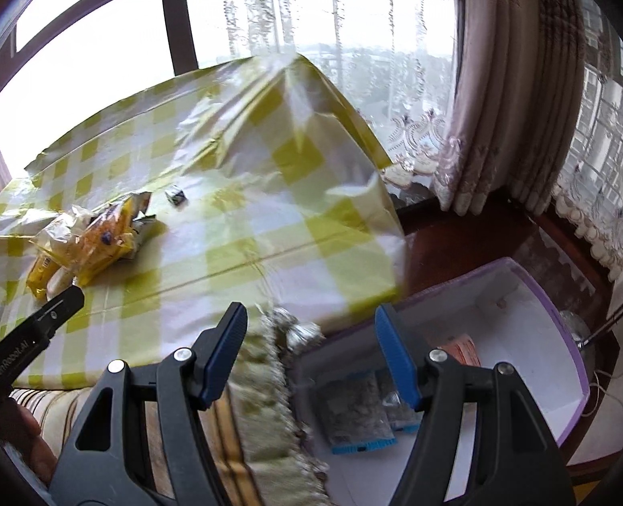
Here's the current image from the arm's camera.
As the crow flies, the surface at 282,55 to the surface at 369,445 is 54.1 centimeters.
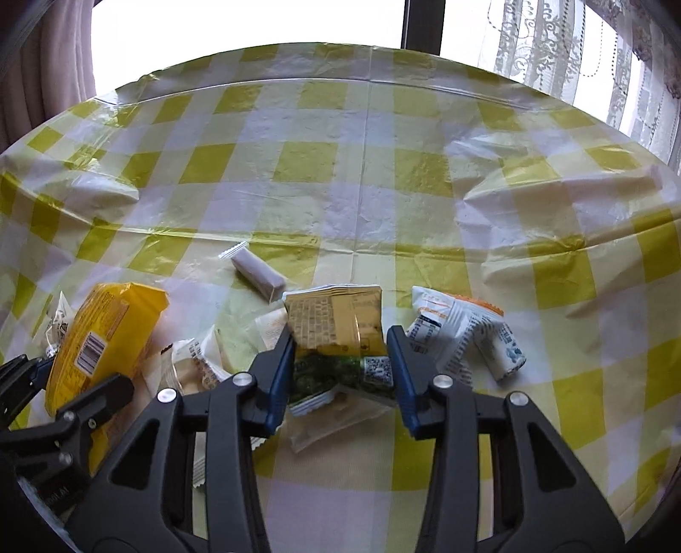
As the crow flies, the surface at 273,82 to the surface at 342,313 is 32.1 centimeters.
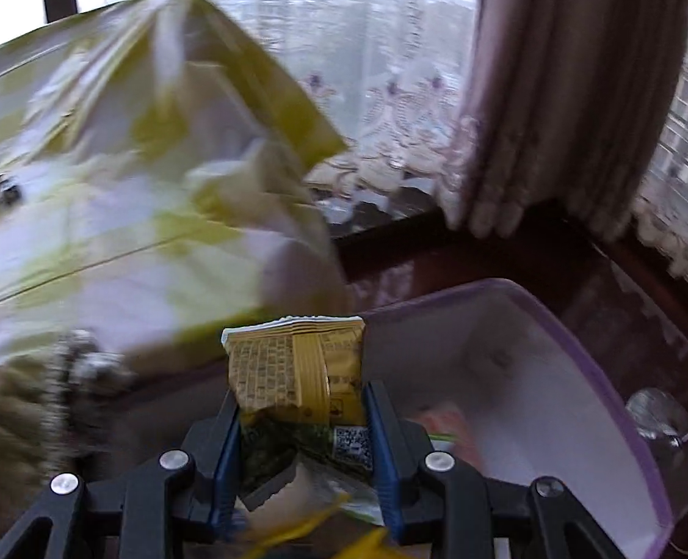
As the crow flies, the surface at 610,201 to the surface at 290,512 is 147.4 centimeters.
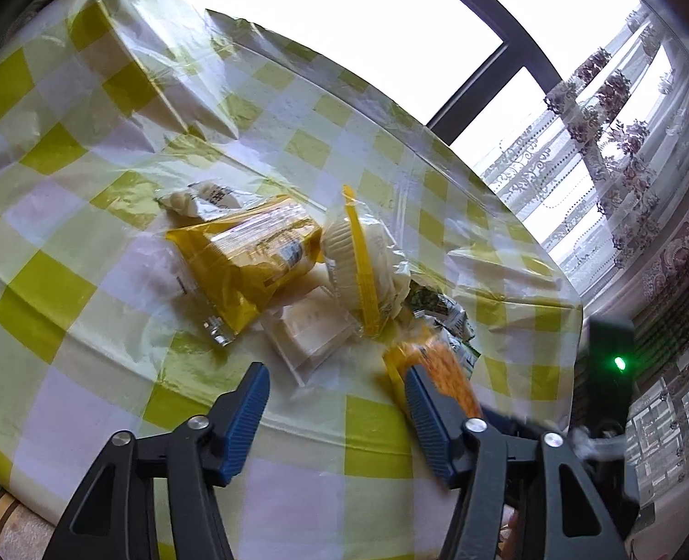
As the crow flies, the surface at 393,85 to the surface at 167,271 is 70.3 centimeters.
